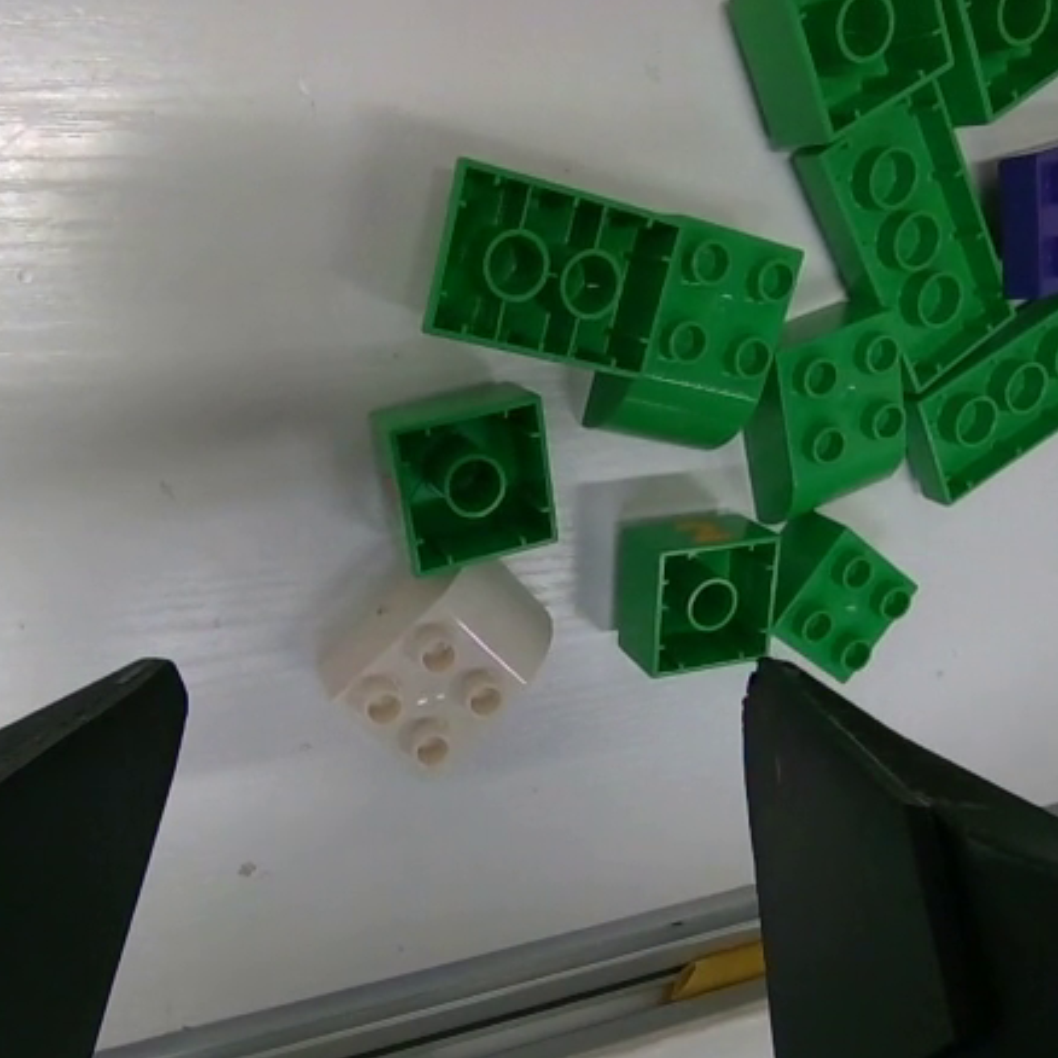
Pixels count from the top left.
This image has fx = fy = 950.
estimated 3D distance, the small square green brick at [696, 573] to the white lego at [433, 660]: 6.4 centimetres
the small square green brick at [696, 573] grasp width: 3.6 centimetres
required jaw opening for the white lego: 4.8 centimetres
